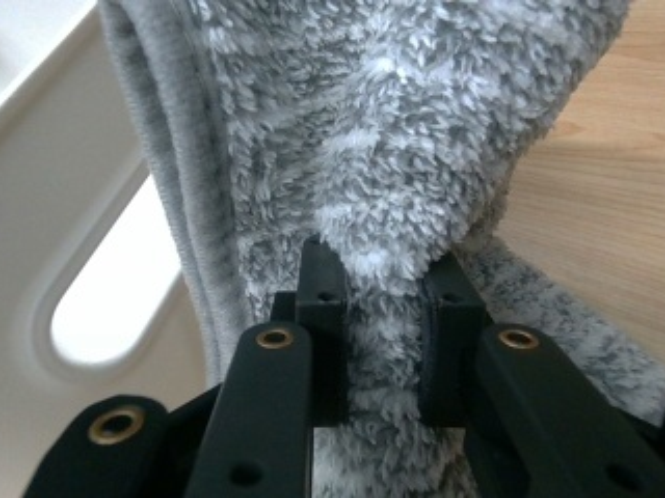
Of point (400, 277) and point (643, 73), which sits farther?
point (643, 73)

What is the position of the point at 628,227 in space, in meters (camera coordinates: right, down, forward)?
(0.115, -0.008, 0.176)

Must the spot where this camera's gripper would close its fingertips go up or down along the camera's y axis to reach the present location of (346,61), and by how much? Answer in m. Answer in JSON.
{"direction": "up", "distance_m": 0.046}

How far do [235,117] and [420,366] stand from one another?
60 millimetres

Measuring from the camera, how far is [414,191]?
3.39 inches

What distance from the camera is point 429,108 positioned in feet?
0.276

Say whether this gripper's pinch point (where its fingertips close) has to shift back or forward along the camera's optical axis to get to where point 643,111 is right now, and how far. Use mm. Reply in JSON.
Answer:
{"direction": "forward", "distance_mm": 89}

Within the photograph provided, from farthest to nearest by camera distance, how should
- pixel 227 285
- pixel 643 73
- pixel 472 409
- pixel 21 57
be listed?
pixel 21 57, pixel 643 73, pixel 227 285, pixel 472 409

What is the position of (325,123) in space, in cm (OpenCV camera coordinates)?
(-0.2, -2.6, 9.2)

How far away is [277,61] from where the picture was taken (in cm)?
8.8

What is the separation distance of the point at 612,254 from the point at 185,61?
166 mm

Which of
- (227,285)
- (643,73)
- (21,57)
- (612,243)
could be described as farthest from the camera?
(21,57)

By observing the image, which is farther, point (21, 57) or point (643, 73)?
point (21, 57)

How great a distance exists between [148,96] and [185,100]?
0.010 metres

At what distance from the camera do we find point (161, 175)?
95 millimetres

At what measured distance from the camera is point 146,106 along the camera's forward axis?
0.299 feet

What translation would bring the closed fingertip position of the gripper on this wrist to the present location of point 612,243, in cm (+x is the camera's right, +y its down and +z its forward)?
(10.1, -1.1, 6.3)

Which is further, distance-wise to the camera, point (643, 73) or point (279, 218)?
point (643, 73)

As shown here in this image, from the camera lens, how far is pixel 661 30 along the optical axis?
222 mm

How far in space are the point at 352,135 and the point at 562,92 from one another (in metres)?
0.040

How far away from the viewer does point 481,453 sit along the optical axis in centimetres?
7.1

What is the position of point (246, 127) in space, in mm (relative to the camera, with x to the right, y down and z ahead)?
(-17, -24, 89)

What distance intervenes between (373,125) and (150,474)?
68 mm

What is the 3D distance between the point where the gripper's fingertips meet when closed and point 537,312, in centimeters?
4.5

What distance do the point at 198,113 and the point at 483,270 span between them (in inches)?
3.22

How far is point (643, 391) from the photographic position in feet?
0.326

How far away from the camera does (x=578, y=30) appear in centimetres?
8.0
